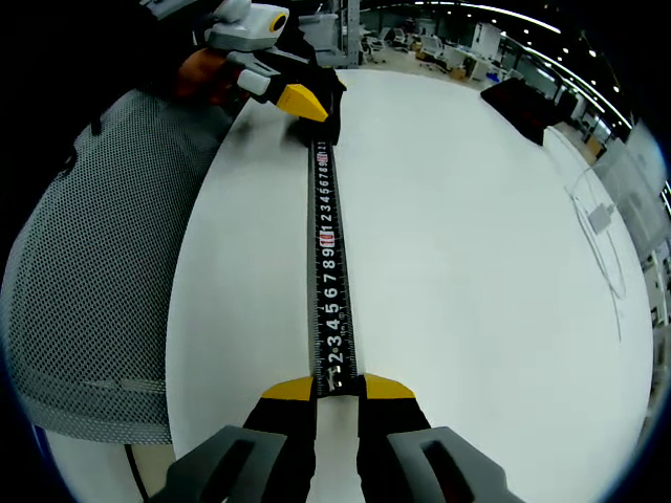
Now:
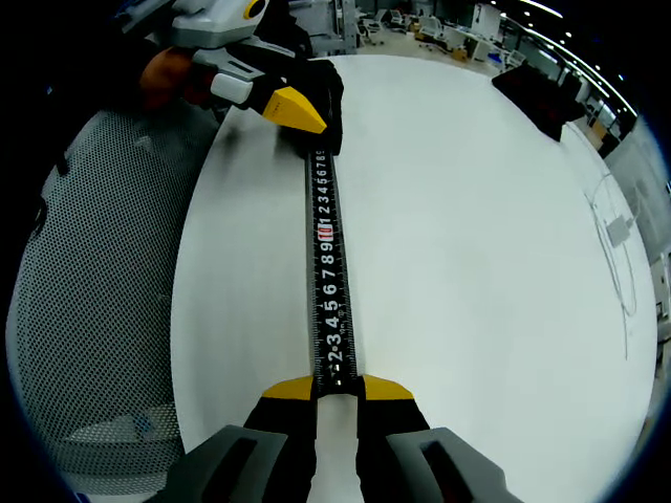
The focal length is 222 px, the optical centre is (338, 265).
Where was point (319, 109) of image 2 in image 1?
[322, 102]
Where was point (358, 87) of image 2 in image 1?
[359, 98]
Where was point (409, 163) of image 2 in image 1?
[398, 156]
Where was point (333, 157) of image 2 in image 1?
[333, 149]
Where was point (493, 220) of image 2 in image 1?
[473, 203]
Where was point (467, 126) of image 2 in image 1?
[453, 131]
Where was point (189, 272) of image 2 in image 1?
[196, 235]
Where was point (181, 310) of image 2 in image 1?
[184, 267]
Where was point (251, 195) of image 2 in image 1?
[259, 175]
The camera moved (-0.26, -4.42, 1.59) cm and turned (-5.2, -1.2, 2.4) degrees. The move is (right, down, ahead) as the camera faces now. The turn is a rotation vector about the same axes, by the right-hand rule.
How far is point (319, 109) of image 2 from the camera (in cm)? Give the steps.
Same point in image 1: (322, 102)
Lens distortion: too large to triangulate
Estimated depth ≈ 15.3 cm
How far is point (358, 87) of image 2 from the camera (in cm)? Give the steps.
Same point in image 1: (359, 98)
Lens distortion: too large to triangulate
Estimated depth ≈ 24.2 cm
